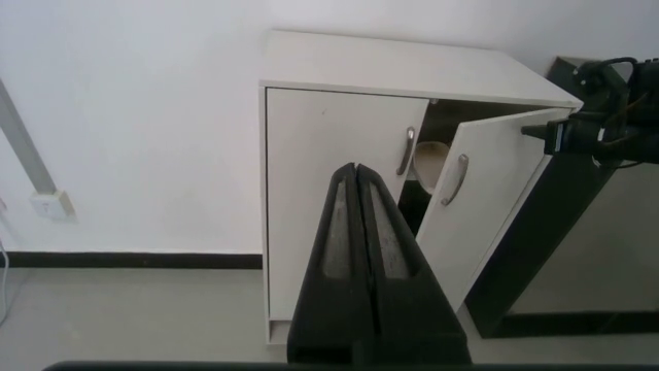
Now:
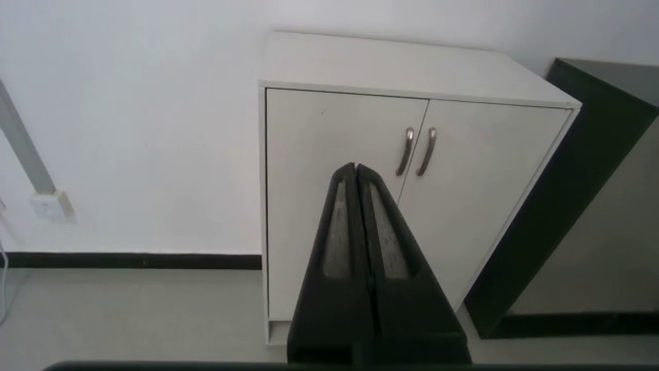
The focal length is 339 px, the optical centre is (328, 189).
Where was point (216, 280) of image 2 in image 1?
[217, 280]
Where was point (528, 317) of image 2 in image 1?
[529, 317]
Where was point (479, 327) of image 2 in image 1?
[479, 326]
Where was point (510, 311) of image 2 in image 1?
[510, 311]
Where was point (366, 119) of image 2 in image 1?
[366, 118]
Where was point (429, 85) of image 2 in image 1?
[430, 84]
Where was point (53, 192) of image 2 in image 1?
[53, 192]
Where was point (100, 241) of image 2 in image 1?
[100, 241]
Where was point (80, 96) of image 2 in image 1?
[80, 96]
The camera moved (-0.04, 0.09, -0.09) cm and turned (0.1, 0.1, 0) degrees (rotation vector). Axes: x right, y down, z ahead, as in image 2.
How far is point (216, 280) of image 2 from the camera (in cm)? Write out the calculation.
Match in image 1: (217, 280)
Lens distortion: small
Without the rotation = (217, 280) rotated by (-0.1, -0.1, 0) degrees = (216, 281)
Disparity in y = 281 - 280 = 1 px, too small to triangulate
Depth by eye ≈ 104.8 cm
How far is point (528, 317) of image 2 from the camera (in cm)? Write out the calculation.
Match in image 1: (529, 317)
Lens distortion: small
Without the rotation = (529, 317) rotated by (-0.1, -0.1, 0) degrees = (528, 318)
Disparity in y = 318 - 317 = 1 px, too small to triangulate
Depth by eye ≈ 97.6 cm
